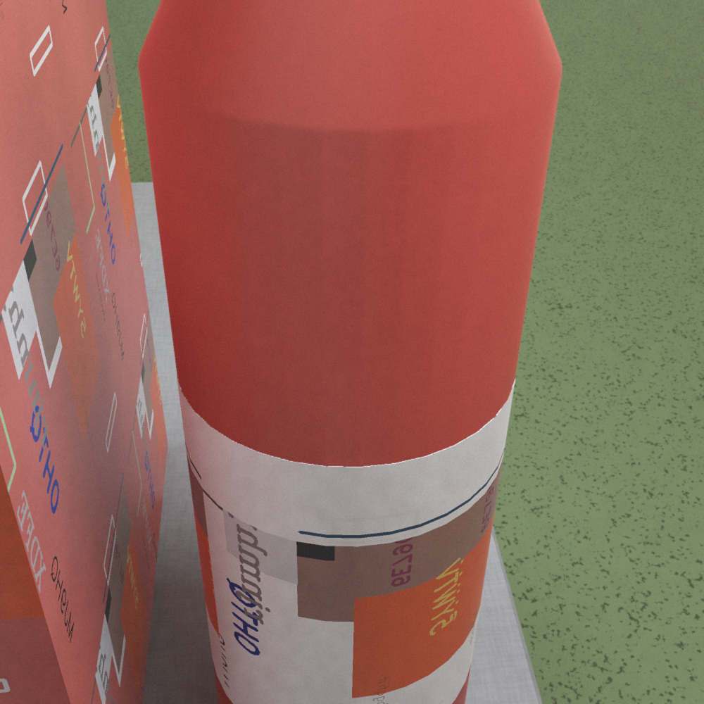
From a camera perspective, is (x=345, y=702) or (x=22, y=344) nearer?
(x=22, y=344)

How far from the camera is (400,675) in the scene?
24.1 centimetres

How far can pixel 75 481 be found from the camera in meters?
0.225

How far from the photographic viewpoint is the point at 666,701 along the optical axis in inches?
43.46

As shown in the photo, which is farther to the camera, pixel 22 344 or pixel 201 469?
pixel 201 469

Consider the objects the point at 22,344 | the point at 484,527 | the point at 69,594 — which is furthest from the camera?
the point at 484,527

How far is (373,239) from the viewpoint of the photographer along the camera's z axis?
0.160 metres

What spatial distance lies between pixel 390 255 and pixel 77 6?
0.155 m

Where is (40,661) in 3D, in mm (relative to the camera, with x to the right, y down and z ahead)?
(-71, 71, 198)

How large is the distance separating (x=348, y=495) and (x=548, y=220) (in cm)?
211.1

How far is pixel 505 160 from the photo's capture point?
0.162 metres

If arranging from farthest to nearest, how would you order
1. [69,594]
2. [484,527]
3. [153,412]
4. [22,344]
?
[153,412] → [484,527] → [69,594] → [22,344]

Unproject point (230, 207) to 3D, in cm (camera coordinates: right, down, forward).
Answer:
(-2.3, -2.7, 16.3)

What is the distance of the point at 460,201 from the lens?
0.161 metres

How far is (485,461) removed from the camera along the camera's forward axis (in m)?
0.213

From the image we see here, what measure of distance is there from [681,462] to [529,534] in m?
0.332

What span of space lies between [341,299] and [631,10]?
4.319 m

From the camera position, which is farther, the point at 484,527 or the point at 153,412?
the point at 153,412

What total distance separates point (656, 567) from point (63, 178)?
48.64 inches

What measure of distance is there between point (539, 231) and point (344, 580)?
2036mm

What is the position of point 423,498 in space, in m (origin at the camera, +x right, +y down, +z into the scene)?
(0.017, 0.034, 0.203)

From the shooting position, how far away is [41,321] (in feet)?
0.654

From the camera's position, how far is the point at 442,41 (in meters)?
0.149
